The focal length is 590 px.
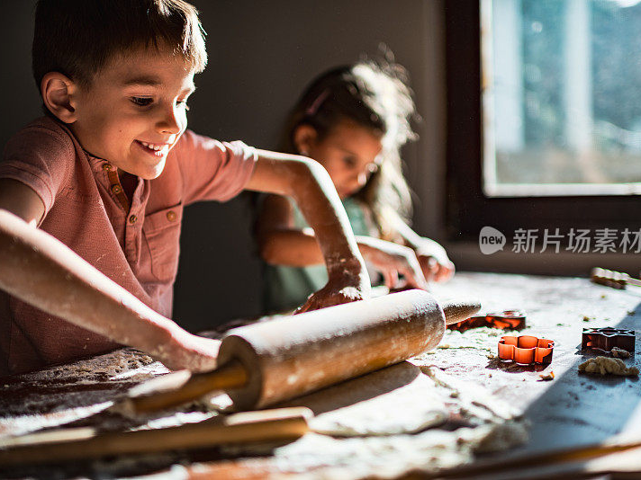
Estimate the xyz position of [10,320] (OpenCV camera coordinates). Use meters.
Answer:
(-0.53, 0.14, 0.99)

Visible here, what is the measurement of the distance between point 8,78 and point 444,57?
1.37 meters

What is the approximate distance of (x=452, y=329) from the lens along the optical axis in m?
1.01

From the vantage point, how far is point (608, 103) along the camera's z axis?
6.02 feet

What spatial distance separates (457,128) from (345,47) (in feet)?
1.62

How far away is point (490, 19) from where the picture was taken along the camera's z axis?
6.47 feet

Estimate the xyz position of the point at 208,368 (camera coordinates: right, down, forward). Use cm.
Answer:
(-13, 15, 67)

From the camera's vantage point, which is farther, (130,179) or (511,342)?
(130,179)

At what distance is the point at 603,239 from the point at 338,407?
1.44 m

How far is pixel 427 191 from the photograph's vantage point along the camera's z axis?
212cm

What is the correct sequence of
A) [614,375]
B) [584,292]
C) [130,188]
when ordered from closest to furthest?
1. [614,375]
2. [130,188]
3. [584,292]

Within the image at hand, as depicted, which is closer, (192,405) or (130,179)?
(192,405)

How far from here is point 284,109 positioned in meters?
2.08

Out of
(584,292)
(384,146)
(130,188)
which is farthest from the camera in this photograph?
(384,146)

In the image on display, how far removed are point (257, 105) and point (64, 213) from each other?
124 centimetres

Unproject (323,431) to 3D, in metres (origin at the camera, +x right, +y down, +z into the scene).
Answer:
(0.00, 0.19, 0.57)

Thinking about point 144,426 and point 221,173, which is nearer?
point 144,426

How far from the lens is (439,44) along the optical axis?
206 cm

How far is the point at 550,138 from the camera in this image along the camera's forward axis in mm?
1976

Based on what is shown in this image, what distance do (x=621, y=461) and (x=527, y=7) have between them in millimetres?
1768

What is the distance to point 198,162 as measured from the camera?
3.65ft

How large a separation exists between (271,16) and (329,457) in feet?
5.96

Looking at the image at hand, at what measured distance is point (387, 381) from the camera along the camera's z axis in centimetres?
72
